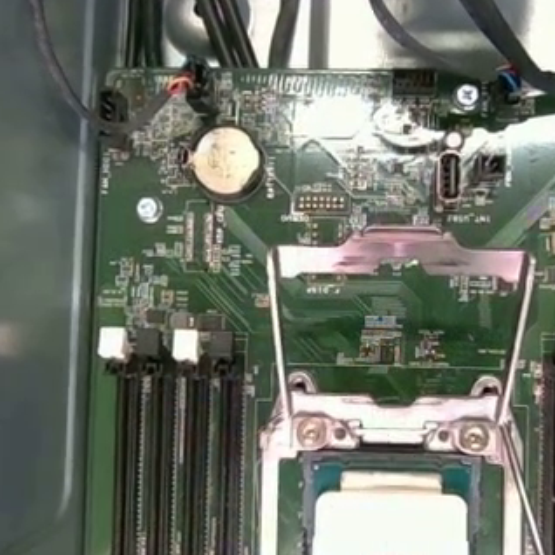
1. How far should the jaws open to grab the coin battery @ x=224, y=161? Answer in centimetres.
Roughly 2.3 cm
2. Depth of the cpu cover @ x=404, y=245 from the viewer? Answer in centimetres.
Roughly 20.5 cm
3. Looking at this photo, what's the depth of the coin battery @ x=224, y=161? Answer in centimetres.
Roughly 20.2 cm
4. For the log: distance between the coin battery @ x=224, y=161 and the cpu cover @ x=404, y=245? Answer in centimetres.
Roughly 5.8 cm
